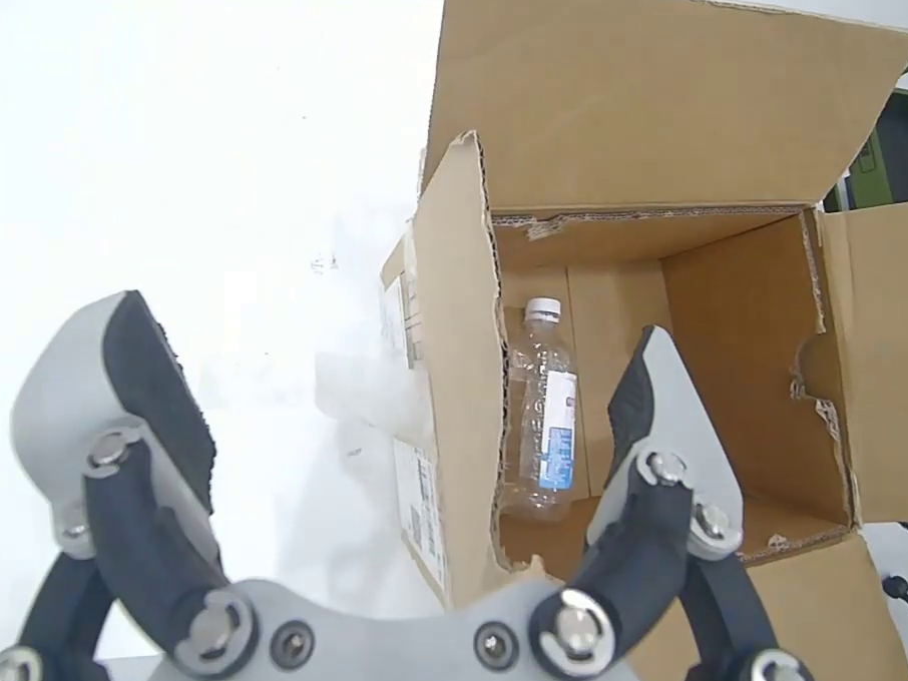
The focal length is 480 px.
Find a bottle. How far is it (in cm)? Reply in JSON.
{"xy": [539, 379], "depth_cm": 39.5}
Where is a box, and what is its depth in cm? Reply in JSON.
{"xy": [632, 158], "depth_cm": 28.6}
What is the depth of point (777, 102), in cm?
27.6
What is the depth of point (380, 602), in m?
0.401
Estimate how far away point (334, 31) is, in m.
0.455
